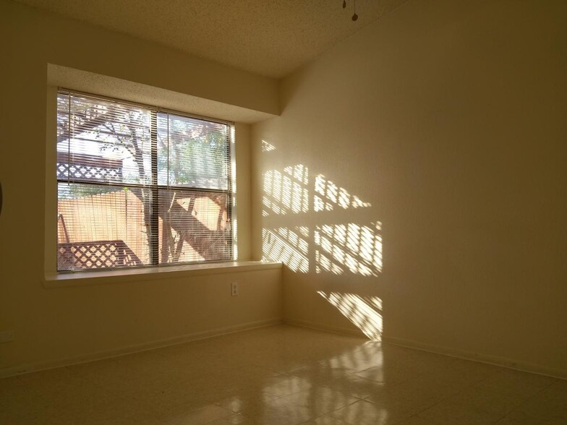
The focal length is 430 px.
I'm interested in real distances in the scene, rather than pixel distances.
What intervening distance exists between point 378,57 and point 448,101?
866 millimetres

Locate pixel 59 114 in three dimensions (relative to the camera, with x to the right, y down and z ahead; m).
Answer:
(-2.02, -0.88, 3.84)

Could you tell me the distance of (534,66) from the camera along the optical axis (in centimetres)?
290

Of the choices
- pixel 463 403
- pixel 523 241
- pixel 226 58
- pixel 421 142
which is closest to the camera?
pixel 463 403

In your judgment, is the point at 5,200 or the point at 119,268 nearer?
the point at 5,200

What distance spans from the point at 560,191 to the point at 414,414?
171 centimetres

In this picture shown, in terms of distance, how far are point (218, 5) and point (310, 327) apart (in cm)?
314

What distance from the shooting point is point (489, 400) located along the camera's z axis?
243 centimetres

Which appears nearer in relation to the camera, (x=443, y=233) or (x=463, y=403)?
(x=463, y=403)

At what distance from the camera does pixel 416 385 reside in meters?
2.67

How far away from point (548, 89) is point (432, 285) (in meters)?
1.62

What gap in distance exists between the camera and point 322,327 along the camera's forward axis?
14.2ft

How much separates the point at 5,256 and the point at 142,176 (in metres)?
1.53

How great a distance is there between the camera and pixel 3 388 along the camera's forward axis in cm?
275

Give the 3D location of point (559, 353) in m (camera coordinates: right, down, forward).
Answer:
(1.78, 0.91, 2.75)

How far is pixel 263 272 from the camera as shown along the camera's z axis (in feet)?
15.1

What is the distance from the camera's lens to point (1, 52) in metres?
3.15

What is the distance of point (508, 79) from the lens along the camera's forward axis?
303 centimetres

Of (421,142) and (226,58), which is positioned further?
(226,58)

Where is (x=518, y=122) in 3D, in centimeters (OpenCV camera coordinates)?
(164, -63, 297)

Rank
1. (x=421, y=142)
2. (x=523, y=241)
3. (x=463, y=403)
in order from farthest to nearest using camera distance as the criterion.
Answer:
(x=421, y=142) → (x=523, y=241) → (x=463, y=403)

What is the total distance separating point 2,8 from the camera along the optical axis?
10.4 ft

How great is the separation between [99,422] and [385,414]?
1508 millimetres
